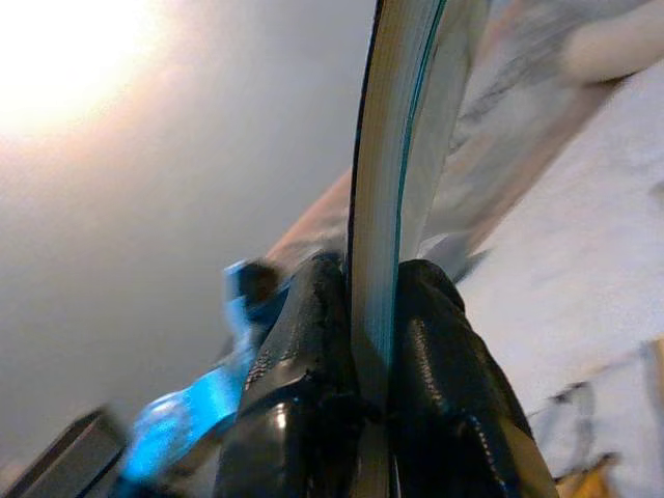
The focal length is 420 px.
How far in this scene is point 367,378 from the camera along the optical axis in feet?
0.229

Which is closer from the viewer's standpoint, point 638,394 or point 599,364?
point 638,394

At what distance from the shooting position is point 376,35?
2.44 inches

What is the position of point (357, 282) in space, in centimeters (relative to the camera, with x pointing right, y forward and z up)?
(0.5, 6.9, -0.6)

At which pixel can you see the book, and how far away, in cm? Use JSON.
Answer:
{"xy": [399, 123], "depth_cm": 6.3}

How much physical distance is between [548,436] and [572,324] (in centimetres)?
19.2

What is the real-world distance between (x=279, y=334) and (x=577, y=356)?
545 mm

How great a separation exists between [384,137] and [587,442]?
437 mm

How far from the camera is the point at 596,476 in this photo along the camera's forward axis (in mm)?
353

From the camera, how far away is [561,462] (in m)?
0.398

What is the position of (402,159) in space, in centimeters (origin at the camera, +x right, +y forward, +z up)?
(1.2, 6.5, 1.4)

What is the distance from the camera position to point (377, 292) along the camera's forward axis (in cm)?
6.9

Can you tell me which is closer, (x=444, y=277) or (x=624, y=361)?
(x=444, y=277)

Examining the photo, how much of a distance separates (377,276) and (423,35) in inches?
1.49

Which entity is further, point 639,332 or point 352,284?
point 639,332

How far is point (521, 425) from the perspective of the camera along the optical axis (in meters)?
0.061

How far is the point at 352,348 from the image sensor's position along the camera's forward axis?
0.229 feet

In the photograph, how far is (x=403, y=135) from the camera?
6.4 cm
